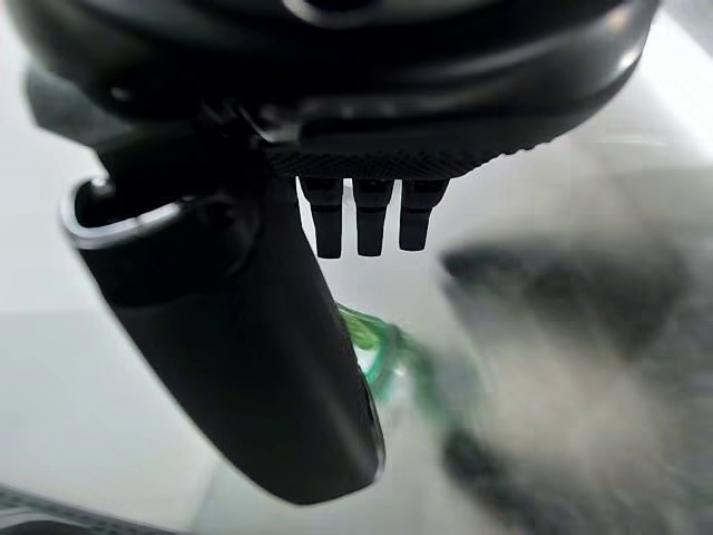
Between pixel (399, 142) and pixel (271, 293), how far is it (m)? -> 0.04 meters
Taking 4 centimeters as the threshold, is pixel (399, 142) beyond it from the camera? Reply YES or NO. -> YES
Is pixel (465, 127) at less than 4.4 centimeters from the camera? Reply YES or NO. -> NO
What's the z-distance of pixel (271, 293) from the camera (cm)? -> 7 centimeters
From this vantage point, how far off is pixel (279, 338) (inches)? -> 3 inches
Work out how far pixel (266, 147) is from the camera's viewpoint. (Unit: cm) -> 6 centimeters
